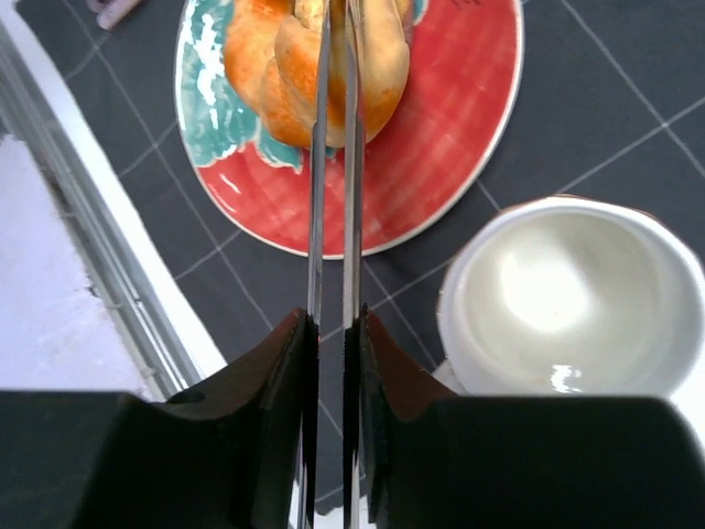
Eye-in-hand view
**Approaching the white cup located at (571,297) to sweep it apart from the knotted roll located at (288,41): come at it from the right or left, in camera terms?**
left

**Pulling the white cup located at (571,297) to centre it in the picture: is the leading edge its right or left side?**
left

